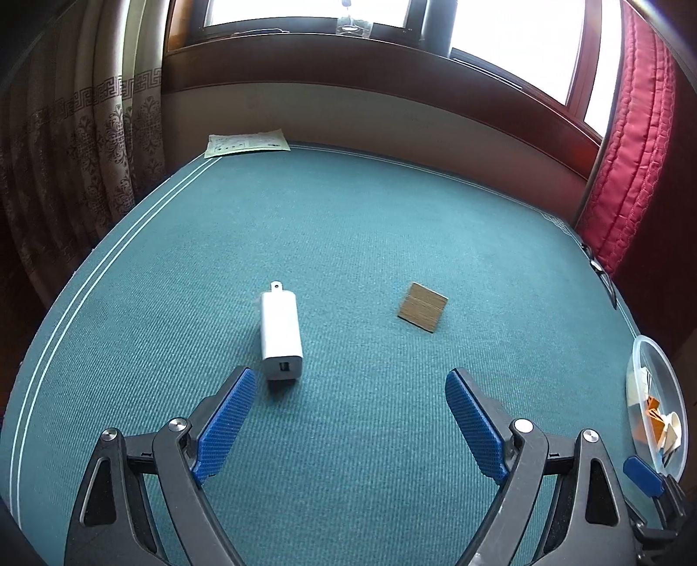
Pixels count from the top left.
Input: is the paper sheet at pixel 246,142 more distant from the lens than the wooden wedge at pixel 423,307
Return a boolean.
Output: true
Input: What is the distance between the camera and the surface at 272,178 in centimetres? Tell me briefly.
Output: Roughly 31.3 cm from the viewpoint.
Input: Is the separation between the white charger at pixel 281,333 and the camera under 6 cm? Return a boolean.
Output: false
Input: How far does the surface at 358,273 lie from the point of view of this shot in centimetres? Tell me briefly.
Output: Estimated at 21.7 cm.
